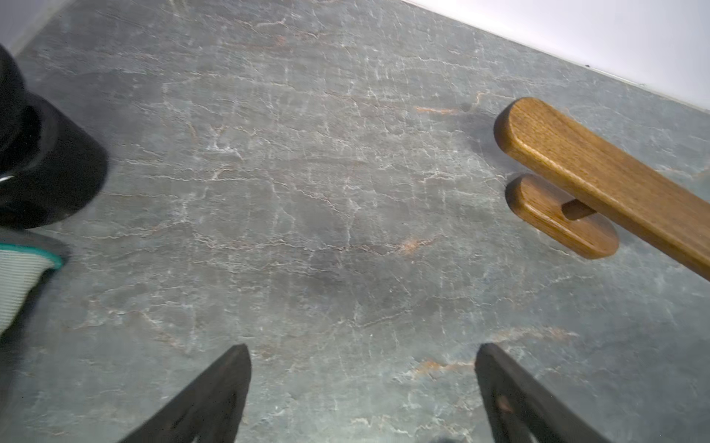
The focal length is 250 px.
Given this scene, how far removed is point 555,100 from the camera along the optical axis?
0.369 metres

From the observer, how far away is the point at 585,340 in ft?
0.813

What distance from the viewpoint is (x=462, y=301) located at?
0.238m

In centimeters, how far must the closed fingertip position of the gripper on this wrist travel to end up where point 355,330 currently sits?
12.4

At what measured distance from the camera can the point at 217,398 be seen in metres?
0.076

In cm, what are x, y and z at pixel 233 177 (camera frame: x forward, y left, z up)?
(23.9, 11.9, 3.7)

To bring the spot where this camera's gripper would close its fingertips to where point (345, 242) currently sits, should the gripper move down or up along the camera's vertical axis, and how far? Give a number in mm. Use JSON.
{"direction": "up", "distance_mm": 29}

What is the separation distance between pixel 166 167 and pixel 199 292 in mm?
117

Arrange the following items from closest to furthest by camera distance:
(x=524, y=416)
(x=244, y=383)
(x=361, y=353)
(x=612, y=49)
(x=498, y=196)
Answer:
(x=524, y=416), (x=244, y=383), (x=361, y=353), (x=498, y=196), (x=612, y=49)

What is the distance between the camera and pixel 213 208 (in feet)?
0.741

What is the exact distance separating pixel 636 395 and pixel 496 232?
189 millimetres

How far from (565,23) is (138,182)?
24.04 inches

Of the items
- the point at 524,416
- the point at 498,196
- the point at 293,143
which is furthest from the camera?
the point at 498,196

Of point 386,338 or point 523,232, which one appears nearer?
point 386,338

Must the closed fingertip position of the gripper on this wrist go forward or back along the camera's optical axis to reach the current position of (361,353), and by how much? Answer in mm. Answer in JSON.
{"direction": "forward", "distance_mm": 112}

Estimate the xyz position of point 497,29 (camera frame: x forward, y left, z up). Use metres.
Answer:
(0.402, -0.224, 0.286)

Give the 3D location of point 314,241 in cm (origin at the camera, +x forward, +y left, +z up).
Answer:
(23.2, 4.1, -2.0)

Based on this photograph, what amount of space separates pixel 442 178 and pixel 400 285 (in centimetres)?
12.5

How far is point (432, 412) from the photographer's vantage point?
0.202 m

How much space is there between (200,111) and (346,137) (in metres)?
0.153

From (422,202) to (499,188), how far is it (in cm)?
10.3

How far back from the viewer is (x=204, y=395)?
2.73 inches

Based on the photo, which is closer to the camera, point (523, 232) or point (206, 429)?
point (206, 429)

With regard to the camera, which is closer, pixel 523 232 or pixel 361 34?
pixel 523 232

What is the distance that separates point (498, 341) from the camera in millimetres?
231

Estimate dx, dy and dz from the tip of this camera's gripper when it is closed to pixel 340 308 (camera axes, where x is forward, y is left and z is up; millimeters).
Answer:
(121, 16, -23)

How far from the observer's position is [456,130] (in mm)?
311
